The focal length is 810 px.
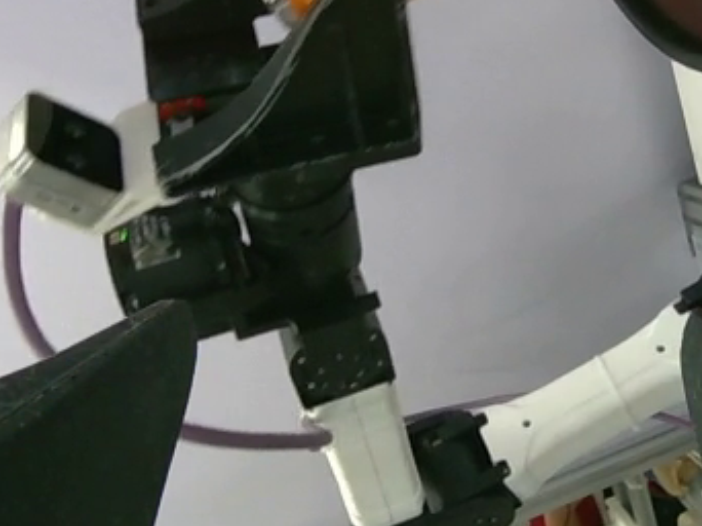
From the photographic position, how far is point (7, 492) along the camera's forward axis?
0.301ft

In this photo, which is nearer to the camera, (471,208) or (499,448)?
(499,448)

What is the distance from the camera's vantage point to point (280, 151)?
310mm

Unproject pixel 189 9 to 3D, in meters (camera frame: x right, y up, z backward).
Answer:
(-0.069, 0.110, -0.355)

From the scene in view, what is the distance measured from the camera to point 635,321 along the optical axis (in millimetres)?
938

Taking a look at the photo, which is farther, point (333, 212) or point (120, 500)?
point (333, 212)

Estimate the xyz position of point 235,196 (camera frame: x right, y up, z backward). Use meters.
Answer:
(-0.054, 0.032, -0.393)

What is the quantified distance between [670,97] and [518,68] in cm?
18.3

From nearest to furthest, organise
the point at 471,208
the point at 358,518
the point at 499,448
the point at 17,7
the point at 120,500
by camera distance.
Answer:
the point at 120,500 < the point at 358,518 < the point at 499,448 < the point at 17,7 < the point at 471,208

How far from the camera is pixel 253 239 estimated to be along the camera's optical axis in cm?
40.6

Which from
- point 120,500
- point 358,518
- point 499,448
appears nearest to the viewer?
point 120,500

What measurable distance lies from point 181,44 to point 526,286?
62.5 cm

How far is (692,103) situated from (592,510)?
0.974m

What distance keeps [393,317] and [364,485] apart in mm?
372

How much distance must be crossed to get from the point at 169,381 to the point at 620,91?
32.32 inches

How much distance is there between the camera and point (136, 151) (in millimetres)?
347

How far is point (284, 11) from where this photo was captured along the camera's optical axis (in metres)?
0.290

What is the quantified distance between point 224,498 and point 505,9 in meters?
0.618

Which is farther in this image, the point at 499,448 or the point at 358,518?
the point at 499,448

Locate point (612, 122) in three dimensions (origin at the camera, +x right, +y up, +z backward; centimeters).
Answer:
(29.3, 15.7, -87.1)

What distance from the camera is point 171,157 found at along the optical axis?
1.029ft

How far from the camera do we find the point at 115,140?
0.355 metres

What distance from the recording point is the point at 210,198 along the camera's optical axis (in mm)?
407
